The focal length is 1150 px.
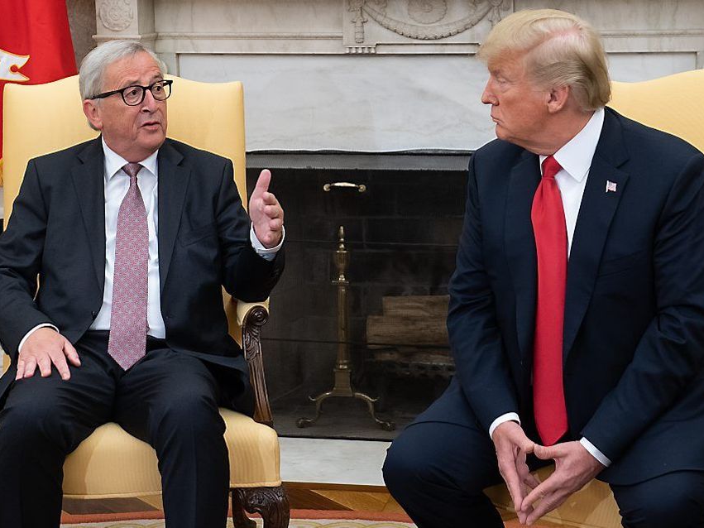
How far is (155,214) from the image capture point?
260 centimetres

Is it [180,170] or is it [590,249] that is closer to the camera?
[590,249]

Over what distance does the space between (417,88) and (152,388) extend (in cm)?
188

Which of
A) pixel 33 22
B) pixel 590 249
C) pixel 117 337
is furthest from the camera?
pixel 33 22

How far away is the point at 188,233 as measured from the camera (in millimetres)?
2573

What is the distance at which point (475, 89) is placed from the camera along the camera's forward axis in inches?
153

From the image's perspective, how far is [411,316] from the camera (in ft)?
12.7

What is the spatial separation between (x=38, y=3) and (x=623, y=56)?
186cm

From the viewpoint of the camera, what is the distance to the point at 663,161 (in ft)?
6.79

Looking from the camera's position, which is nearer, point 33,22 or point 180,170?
point 180,170

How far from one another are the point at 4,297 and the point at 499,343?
107 centimetres

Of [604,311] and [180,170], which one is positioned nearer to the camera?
[604,311]

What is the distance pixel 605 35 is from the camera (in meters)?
3.76

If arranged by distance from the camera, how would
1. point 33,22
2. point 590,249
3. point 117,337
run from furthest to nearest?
point 33,22
point 117,337
point 590,249

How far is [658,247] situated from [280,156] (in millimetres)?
2040

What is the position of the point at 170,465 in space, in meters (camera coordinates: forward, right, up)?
(2.22, -0.35, -0.39)

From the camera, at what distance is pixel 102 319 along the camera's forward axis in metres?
2.52

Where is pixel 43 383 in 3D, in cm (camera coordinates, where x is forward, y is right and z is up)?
(233, -63, -24)

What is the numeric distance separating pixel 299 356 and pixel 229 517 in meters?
1.01

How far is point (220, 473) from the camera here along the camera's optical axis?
87.8 inches

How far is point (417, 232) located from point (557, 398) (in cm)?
173

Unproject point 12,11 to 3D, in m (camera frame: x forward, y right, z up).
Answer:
(3.50, -1.04, 0.77)

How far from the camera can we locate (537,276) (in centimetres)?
212
